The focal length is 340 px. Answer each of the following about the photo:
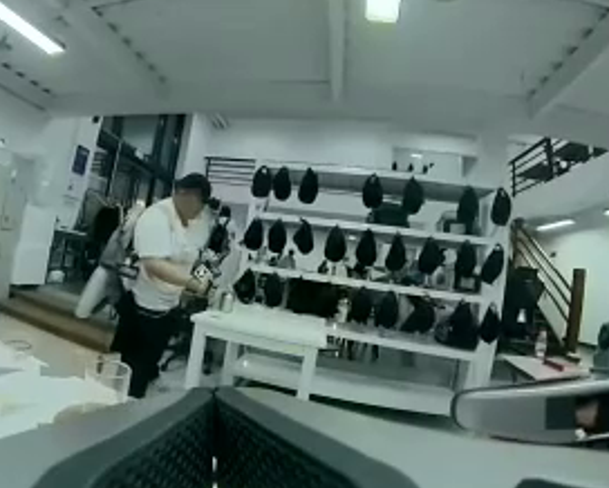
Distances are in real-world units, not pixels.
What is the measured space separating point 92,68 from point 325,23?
252.6 cm

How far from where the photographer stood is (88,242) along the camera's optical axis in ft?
15.592

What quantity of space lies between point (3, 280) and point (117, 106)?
8.369ft

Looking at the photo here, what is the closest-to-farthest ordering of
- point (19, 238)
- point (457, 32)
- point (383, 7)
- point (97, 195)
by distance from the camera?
point (383, 7), point (457, 32), point (19, 238), point (97, 195)

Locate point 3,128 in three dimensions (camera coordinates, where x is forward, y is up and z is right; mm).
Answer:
(2914, 1435, -3600)

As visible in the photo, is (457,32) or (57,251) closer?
(457,32)

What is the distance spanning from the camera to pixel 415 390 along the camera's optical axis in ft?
9.262

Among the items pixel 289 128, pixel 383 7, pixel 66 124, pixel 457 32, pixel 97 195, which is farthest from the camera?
pixel 289 128

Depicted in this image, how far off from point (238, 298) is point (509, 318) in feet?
13.751

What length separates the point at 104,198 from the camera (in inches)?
204.17

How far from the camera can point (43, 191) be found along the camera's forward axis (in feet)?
12.242

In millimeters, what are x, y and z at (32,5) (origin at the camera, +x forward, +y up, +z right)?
(1800, 2023, -2120)

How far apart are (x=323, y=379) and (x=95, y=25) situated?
3.540 metres

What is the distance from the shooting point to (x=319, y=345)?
1419 mm

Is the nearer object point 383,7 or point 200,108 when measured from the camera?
point 383,7

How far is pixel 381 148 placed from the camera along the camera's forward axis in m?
8.443

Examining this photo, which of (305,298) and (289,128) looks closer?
(305,298)

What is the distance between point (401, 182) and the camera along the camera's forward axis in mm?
2703

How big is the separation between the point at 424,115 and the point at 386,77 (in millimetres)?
529

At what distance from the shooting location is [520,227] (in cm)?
673.9

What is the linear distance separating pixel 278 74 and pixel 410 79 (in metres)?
1.302

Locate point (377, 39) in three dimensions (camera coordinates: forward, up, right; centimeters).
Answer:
(257.2, 165.0, 66.6)

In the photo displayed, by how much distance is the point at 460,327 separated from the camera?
101.25 inches
